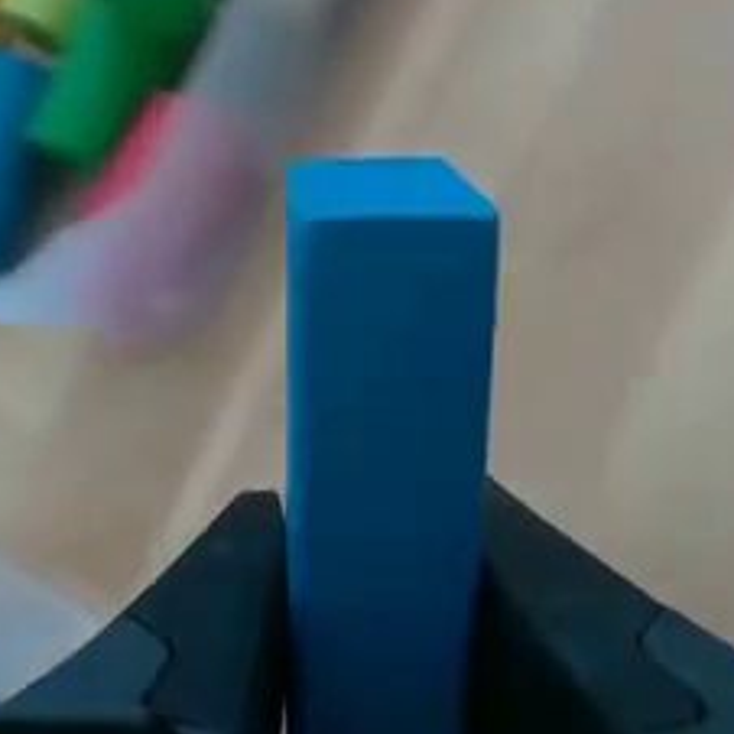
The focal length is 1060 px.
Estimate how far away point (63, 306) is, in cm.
25.2
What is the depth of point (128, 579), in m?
0.287
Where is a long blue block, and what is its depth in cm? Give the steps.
Location: (391, 436)
Edge pixels: (287, 538), (481, 540)
Apparent span = sqrt((481 - 287)^2 + (540 - 538)^2) = 194 px
True span ≈ 1.4 cm
Distance from the camera = focal length * true span / apparent span = 1060 * 1.4 / 194 = 7.6 cm
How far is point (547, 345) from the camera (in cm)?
25.3
